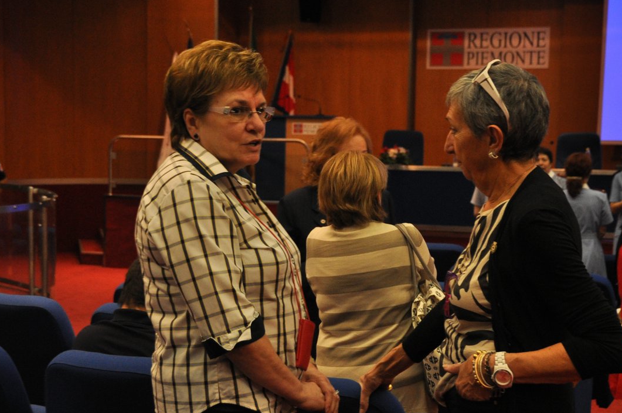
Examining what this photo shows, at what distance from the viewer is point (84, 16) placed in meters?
11.1

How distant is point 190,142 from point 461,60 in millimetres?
9633

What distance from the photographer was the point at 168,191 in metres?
1.54

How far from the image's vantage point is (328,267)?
2.58 metres

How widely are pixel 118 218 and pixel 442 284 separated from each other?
631 centimetres

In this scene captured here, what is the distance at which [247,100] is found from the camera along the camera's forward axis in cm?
167

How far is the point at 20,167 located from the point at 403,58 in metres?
5.26

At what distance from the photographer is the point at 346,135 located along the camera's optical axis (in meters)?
3.44

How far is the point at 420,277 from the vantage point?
2.59 meters

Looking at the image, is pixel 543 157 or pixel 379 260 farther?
pixel 543 157

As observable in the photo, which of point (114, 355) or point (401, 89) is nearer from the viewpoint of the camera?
point (114, 355)

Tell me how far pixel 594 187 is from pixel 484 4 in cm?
388

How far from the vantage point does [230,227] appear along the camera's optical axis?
1539 mm

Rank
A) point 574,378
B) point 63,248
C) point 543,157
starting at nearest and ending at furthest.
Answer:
point 574,378 < point 543,157 < point 63,248

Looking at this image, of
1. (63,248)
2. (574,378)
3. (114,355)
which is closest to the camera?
(574,378)

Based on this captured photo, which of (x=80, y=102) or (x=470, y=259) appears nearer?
(x=470, y=259)

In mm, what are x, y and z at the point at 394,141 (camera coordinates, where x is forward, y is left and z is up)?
(9668, -981, 759)

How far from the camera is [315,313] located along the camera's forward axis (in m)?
3.20

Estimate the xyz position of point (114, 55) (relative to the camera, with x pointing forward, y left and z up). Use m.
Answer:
(11.21, 2.68, 2.05)

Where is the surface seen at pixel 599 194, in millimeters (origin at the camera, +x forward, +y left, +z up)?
(5919, -2068, 86)

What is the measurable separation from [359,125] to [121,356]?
1682mm

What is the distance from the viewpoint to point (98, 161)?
1124 cm

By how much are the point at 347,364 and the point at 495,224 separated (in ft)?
3.40
